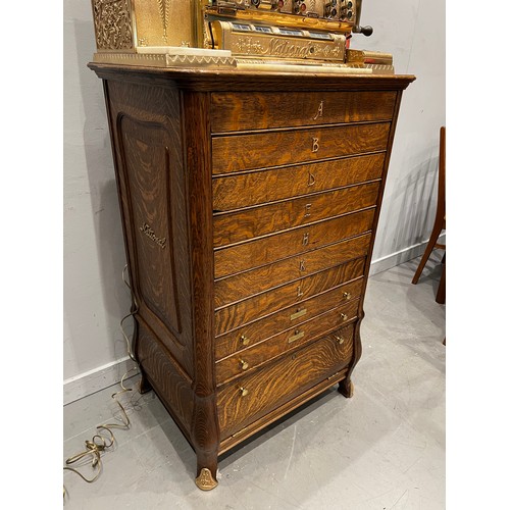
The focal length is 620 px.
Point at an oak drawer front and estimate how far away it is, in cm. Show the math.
Pixel: (297, 108)
Endpoints: (211, 112), (393, 104)
Apparent size = sqrt((393 - 211)^2 + (112 - 104)^2) = 182 px
Real size ≈ 40.7 cm
Distance = focal length * real size / apparent size = 620 * 40.7 / 182 = 138.6 cm
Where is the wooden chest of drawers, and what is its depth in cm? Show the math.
Pixel: (246, 236)
Endpoints: (212, 487), (258, 77)
Apparent size = sqrt((258 - 212)^2 + (487 - 77)^2) = 413 px
Real size ≈ 101.6 cm
Distance = focal length * real size / apparent size = 620 * 101.6 / 413 = 152.5 cm
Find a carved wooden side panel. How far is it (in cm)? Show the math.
Pixel: (155, 210)
Endpoints: (139, 86), (184, 371)
Apparent size = sqrt((184 - 139)^2 + (371 - 86)^2) = 289 px
Real size ≈ 71.1 cm
Distance = focal length * real size / apparent size = 620 * 71.1 / 289 = 152.5 cm
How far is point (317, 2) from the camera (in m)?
1.526
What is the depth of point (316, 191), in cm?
152.8
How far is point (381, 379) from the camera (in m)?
2.155
